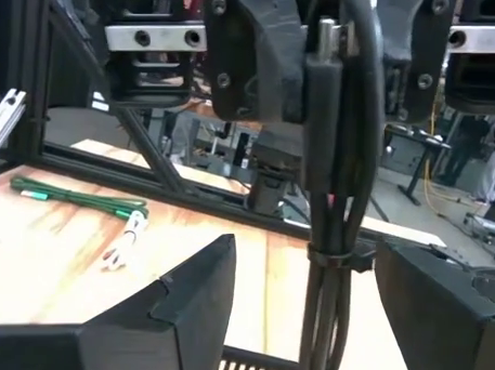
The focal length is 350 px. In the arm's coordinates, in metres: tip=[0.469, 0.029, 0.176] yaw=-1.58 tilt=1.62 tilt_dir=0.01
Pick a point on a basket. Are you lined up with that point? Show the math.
Basket: at (250, 369)
Spot straight below the gripper: (312, 250)
Offset right in the picture ≈ 0.007 m, after correcting for the viewing angle (in raw pixels, the point is left of the landing spot)
Offset up in the picture ≈ 0.095 m, after correcting for the viewing angle (in raw pixels, the point is below the landing spot)
Picture right, in the arm's axes = (cos(yaw), sin(yaw)) = (cos(-1.58), sin(-1.58)) = (-0.009, -1.000)
Picture up, in the arm's axes = (-sin(yaw), cos(yaw)) = (1.000, -0.009)
Move = offset right × picture right + offset up × picture up = 0.007 × (-0.009, -1.000) + 0.095 × (1.000, -0.009) = (0.095, -0.008) m
Target = tip + move = (0.469, 0.029) + (0.095, -0.008) = (0.564, 0.021) m
Distance to move = √(0.095² + (-0.008)²) = 0.095 m
Lined up (within 0.02 m)? 0.095 ≥ 0.02, so no
